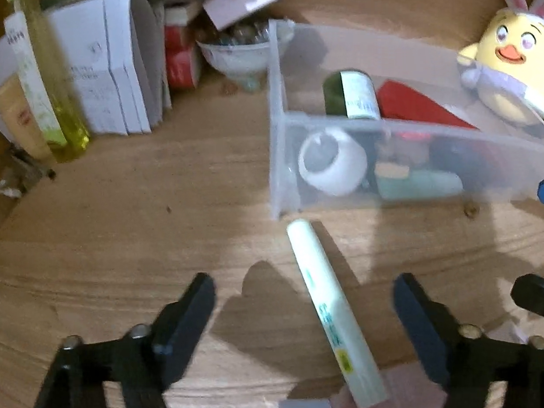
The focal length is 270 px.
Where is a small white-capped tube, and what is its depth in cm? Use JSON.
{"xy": [353, 356], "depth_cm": 10.4}
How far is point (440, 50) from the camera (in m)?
0.225
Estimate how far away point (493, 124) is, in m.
0.248
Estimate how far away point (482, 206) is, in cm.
19.5
